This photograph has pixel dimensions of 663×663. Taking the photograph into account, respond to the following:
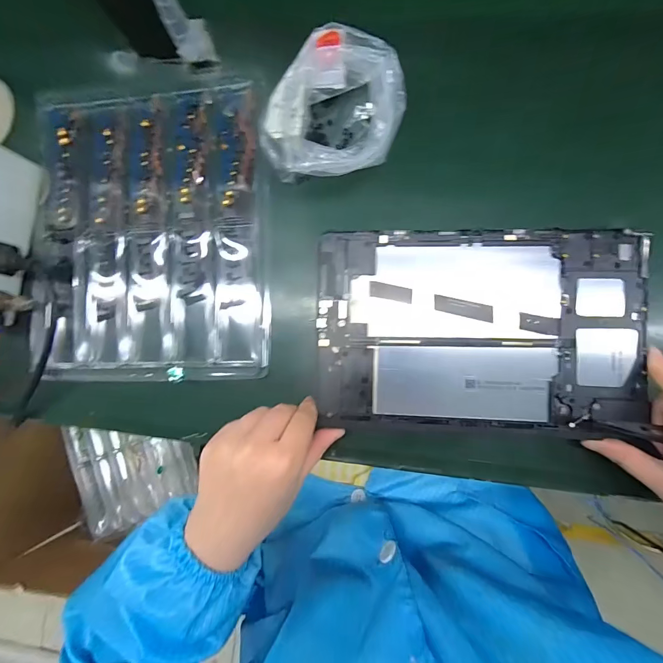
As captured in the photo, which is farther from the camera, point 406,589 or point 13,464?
point 13,464

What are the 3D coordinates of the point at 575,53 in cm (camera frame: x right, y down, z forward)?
(34.4, -39.3, 50.1)

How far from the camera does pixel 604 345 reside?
0.863 feet

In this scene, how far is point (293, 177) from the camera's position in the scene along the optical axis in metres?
0.32

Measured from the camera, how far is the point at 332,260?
28.5 centimetres

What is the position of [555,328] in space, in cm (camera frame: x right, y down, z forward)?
(16.9, -0.2, 26.8)

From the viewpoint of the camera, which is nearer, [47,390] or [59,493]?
[47,390]

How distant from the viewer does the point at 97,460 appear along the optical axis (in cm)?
62.0

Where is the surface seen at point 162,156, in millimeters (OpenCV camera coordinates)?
(-158, -163, 331)

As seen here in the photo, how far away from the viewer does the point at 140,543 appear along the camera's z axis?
0.811ft

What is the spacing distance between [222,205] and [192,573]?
0.29 meters

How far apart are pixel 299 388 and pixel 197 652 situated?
0.20m

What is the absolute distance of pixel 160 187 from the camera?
0.33 m

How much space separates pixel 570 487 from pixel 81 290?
0.45m

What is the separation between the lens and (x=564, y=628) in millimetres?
223

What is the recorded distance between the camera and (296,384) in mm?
313

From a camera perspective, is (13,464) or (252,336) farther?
(13,464)

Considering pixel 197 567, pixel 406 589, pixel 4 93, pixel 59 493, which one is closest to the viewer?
pixel 197 567

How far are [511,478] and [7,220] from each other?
49.6 cm

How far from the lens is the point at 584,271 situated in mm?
265

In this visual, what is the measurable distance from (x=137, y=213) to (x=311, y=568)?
370 millimetres

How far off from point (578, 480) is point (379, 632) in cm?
18.7

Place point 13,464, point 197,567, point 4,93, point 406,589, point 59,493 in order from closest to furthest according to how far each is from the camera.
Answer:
point 197,567 < point 406,589 < point 4,93 < point 13,464 < point 59,493
